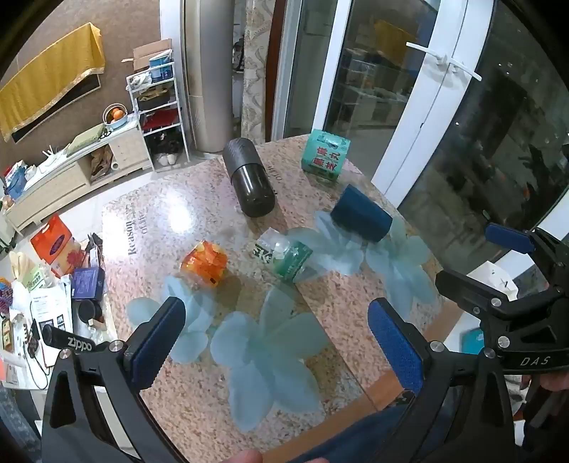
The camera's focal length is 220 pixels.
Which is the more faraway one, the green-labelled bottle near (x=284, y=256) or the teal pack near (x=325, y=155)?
The teal pack.
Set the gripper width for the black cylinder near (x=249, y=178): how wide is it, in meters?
0.071 meters.
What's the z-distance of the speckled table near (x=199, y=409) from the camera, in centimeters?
23.3 centimeters.
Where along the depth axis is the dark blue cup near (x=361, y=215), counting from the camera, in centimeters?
39.0 centimeters.
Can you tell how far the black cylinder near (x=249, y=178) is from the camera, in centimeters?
39.3 centimeters.
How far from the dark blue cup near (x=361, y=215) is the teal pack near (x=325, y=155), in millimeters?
157 millimeters.
